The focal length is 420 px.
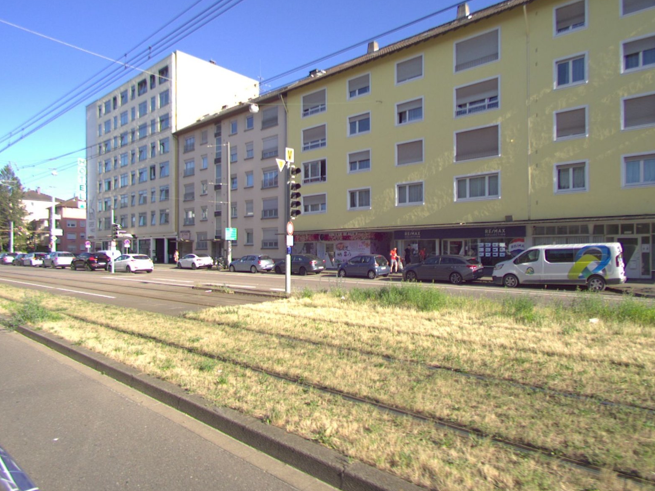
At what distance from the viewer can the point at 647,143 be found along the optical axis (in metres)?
20.2

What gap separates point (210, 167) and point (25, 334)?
130ft

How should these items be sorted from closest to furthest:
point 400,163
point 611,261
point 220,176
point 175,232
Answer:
point 611,261
point 400,163
point 220,176
point 175,232

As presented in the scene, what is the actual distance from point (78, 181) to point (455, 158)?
208 ft

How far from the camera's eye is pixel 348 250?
106ft

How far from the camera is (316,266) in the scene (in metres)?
29.1

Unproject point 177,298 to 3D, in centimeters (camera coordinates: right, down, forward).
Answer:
(-497, 170, 1390)

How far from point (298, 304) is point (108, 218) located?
59.5 metres

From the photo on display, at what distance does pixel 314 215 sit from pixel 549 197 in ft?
58.8

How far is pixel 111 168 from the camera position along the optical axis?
61.4 m

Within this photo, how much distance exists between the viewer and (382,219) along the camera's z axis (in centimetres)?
3041

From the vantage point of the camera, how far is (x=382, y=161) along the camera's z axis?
30436 mm

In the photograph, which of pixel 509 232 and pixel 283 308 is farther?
pixel 509 232

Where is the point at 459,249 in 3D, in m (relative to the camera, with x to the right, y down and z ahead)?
(9.90, 0.32, 31.55)

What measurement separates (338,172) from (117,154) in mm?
41684

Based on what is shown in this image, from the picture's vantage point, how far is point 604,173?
842 inches

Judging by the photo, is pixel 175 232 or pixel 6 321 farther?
pixel 175 232

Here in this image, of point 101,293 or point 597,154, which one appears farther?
point 597,154

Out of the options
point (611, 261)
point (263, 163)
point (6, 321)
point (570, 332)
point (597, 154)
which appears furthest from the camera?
point (263, 163)

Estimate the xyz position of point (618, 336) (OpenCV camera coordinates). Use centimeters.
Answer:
(489, 149, 704)

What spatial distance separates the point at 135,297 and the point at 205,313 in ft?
17.8

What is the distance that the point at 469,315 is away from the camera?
9.33m

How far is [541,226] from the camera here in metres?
22.6
